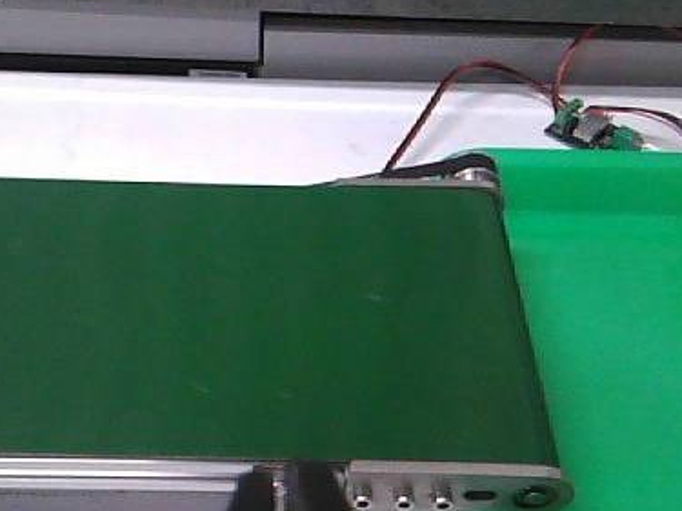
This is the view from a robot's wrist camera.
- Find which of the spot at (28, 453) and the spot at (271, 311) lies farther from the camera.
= spot at (271, 311)
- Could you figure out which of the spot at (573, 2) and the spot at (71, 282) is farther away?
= spot at (573, 2)
